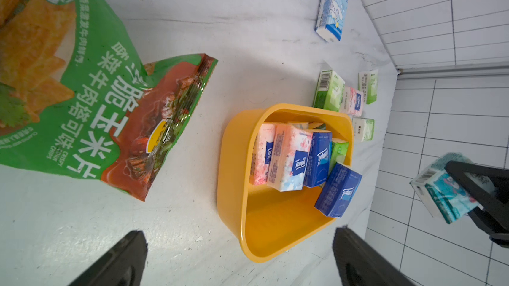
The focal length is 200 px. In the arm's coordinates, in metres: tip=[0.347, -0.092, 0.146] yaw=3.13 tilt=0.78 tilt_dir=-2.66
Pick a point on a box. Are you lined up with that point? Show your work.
Box: pixel (340, 189)
Going straight down, the gripper lands at: (154, 173)
Offset right in the picture ≈ 0.235 m
Offset up in the picture ≈ -0.061 m
Picture right, in the arm's axes = (cos(yaw), sin(yaw)) = (cos(3.13), sin(3.13)) = (-1.000, 0.012)
Picture up, in the arm's axes = (-sin(yaw), cos(yaw)) = (-0.012, -1.000)
Move = offset right · picture right + offset up · picture up = 0.235 · (-1.000, 0.012) + (-0.061) · (-0.012, -1.000) = (-0.234, 0.064) m
New position = tip + move = (0.347, -0.092) + (-0.234, 0.064) = (0.113, -0.028) m
Distance to move = √((-0.234)² + 0.064²) = 0.243 m
Lined up (within 0.02 m)? 0.243 ≥ 0.02, so no
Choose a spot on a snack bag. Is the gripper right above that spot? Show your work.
Snack bag: pixel (53, 100)
Going straight down, the gripper lands at: (154, 173)
Offset right in the picture ≈ -0.061 m
Offset up in the picture ≈ 0.060 m
Picture right, in the arm's axes = (cos(yaw), sin(yaw)) = (cos(3.13), sin(3.13)) = (-1.000, 0.012)
Picture up, in the arm's axes = (-sin(yaw), cos(yaw)) = (-0.012, -1.000)
Move = offset right · picture right + offset up · picture up = -0.061 · (-1.000, 0.012) + 0.060 · (-0.012, -1.000) = (0.060, -0.061) m
New position = tip + move = (0.347, -0.092) + (0.060, -0.061) = (0.407, -0.153) m
Distance to move = √(0.060² + (-0.061)²) = 0.086 m
Lined up (within 0.02 m)? 0.086 ≥ 0.02, so no
